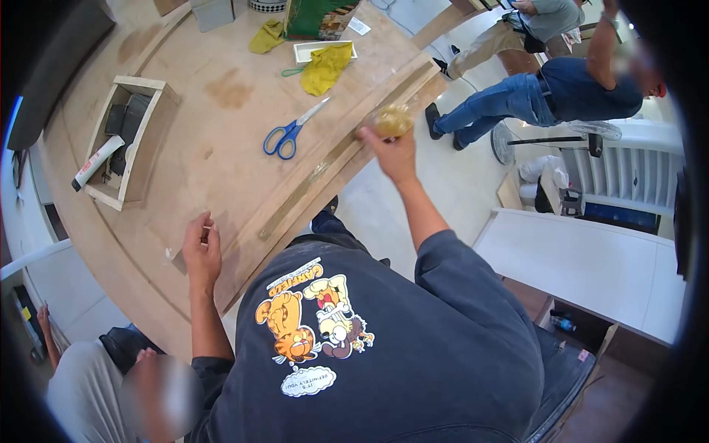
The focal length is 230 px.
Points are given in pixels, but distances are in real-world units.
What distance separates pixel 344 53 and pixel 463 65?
4.853 ft

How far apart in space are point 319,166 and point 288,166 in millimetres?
71

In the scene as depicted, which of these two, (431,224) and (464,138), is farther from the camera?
(464,138)

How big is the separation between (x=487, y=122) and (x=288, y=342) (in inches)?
65.20

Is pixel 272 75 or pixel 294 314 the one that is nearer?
pixel 294 314

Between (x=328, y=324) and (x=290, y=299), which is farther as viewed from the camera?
(x=290, y=299)

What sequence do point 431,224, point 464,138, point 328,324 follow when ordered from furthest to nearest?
point 464,138
point 431,224
point 328,324

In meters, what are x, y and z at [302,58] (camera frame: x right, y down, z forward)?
(-0.111, -0.417, 0.454)

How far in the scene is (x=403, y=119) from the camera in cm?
32.9

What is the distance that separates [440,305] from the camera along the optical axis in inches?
9.98

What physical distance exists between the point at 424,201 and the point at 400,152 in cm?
10.0

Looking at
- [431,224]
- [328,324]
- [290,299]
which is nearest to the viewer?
[328,324]

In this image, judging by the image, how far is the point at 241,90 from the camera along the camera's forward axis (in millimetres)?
435

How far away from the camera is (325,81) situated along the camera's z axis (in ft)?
1.588

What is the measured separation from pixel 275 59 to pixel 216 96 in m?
0.174

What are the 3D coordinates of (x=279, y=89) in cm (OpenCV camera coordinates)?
(-16.0, -32.1, 45.9)

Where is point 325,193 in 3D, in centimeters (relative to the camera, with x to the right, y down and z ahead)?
(-4.9, -7.1, 52.6)

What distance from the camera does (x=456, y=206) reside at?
166.1 cm

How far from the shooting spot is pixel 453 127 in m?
1.304

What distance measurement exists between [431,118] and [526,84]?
82.4cm

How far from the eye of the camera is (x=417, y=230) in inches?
16.19

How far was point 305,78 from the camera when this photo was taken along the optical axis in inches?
18.48

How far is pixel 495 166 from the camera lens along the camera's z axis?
1738mm
